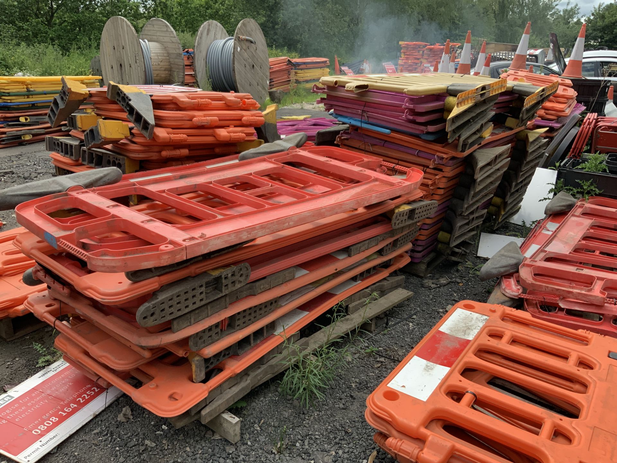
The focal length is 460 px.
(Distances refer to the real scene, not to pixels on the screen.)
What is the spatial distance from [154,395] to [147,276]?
0.69 metres

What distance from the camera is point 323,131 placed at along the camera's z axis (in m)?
5.46

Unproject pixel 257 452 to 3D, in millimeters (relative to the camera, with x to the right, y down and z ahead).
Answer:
(-295, 1277, 2662)

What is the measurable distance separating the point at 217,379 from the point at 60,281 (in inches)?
46.8

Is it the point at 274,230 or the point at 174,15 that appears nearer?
the point at 274,230

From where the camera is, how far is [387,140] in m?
4.86

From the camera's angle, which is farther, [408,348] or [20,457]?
[408,348]

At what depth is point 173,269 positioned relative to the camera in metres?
2.39

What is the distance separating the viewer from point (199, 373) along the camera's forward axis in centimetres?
260

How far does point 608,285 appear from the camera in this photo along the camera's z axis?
3.14m

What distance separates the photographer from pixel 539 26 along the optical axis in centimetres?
4300

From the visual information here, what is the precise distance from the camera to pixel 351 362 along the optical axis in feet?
11.5

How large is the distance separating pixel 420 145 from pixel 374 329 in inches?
74.4

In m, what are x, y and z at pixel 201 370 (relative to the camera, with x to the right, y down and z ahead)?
(-0.60, 0.79, 2.61)

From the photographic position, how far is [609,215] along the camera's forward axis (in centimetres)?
446

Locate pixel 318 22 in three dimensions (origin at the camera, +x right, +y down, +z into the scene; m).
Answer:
(0.59, -12.12, 26.75)

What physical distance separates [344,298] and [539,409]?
1702 millimetres

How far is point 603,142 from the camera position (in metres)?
5.65

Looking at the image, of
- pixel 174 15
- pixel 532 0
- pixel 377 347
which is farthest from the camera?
pixel 532 0

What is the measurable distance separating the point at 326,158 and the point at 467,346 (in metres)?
2.12

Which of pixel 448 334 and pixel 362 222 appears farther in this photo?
pixel 362 222

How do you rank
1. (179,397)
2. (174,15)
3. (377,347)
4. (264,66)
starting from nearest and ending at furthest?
1. (179,397)
2. (377,347)
3. (264,66)
4. (174,15)

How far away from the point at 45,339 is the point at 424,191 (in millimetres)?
3627
